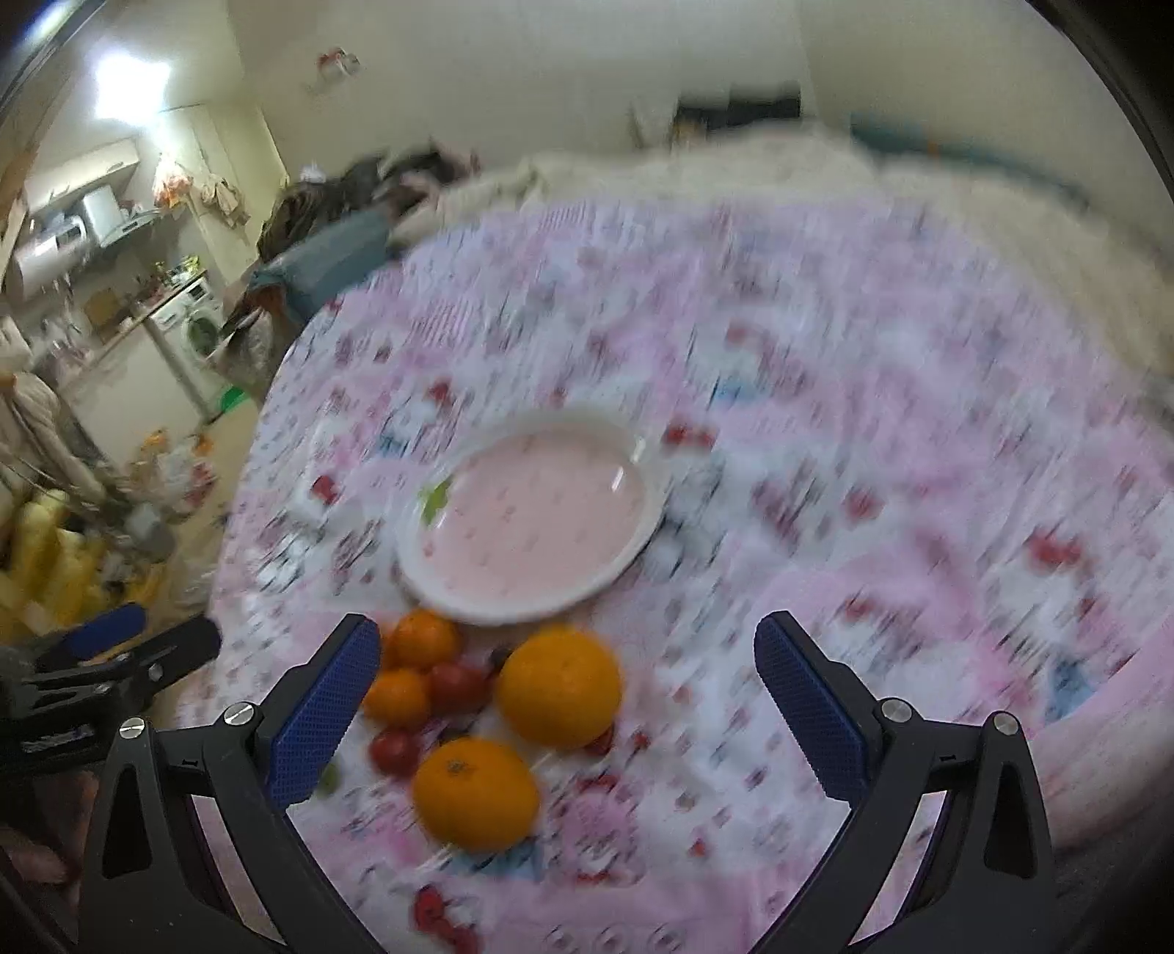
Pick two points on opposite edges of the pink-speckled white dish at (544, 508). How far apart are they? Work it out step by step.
Actual size ≈ 19.5 cm
Edges: (407, 582), (654, 451)
Size in pixels = √((654 − 407)² + (582 − 451)²) = 280 px
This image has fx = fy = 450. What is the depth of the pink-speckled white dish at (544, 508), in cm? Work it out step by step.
Distance from the camera = focal length × actual size / size in pixels = 450 × 19.5 / 280 = 31.3 cm
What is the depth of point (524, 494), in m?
0.356
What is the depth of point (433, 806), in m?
0.159
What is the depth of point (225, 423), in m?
2.022
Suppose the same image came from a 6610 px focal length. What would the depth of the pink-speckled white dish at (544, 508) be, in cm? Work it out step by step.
Distance from the camera = focal length × actual size / size in pixels = 6610 × 19.5 / 280 = 460.3 cm
